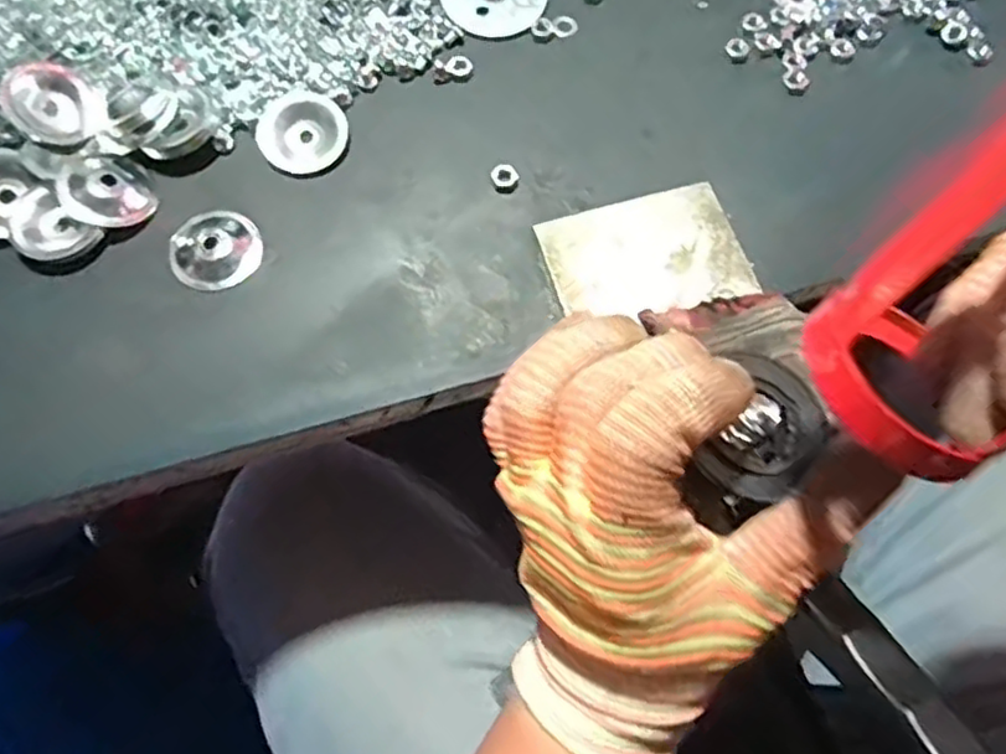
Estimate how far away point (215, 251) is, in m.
0.30
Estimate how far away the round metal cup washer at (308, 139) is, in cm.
31.8
